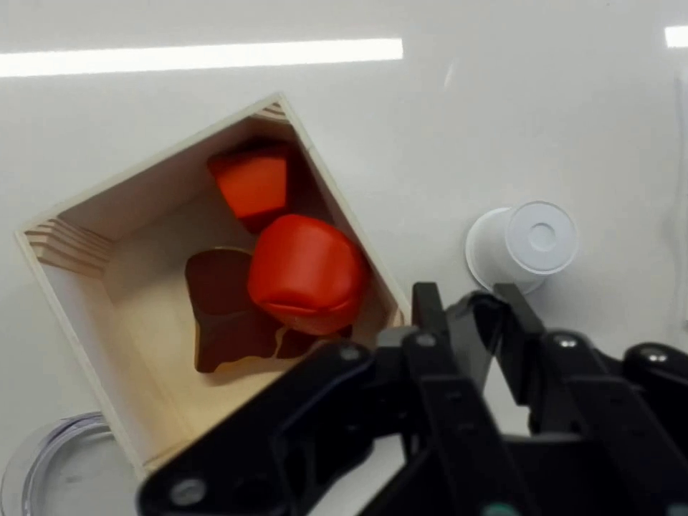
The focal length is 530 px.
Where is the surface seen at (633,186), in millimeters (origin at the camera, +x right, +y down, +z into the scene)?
(170, -42, 302)

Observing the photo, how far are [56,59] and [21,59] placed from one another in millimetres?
19

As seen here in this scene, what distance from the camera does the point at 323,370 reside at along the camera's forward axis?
0.114 meters

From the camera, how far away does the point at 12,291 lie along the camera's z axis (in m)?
0.286

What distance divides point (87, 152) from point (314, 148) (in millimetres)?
142

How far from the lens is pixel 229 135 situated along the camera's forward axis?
247 mm

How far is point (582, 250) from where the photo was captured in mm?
296

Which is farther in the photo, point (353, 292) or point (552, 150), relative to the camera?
point (552, 150)

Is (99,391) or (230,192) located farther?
(230,192)

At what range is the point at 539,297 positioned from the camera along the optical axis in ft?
0.956

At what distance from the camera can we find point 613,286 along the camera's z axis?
0.960 feet

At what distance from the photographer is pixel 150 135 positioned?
0.991ft

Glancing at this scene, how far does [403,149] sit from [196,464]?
243mm

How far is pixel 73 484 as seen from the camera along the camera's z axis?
27.0 cm

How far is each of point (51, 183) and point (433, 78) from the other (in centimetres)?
22.3

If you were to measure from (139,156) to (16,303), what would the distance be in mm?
100

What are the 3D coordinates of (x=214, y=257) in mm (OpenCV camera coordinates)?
(-67, 0, 277)

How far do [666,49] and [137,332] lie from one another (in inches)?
13.87

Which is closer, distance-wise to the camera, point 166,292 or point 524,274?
point 524,274

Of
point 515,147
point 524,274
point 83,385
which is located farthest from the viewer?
point 515,147

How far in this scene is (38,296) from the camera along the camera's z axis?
286mm

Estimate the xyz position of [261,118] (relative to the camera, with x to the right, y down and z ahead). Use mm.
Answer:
(-37, -63, 240)

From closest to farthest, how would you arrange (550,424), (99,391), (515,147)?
(550,424) < (99,391) < (515,147)
